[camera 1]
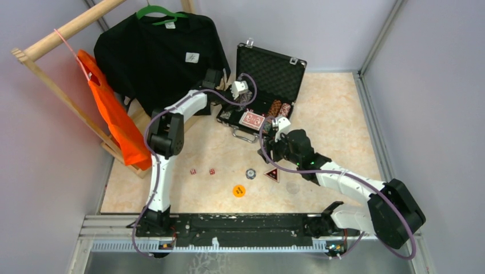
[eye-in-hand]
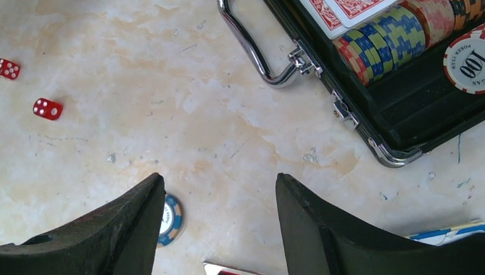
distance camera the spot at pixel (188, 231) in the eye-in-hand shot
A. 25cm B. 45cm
A
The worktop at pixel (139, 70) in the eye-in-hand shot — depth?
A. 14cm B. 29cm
B
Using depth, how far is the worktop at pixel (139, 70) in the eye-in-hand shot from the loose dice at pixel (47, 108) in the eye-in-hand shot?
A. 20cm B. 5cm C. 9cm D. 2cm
C
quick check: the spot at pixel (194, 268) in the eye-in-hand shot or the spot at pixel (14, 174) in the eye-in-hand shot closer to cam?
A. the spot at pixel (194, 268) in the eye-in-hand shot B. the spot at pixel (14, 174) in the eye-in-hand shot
A
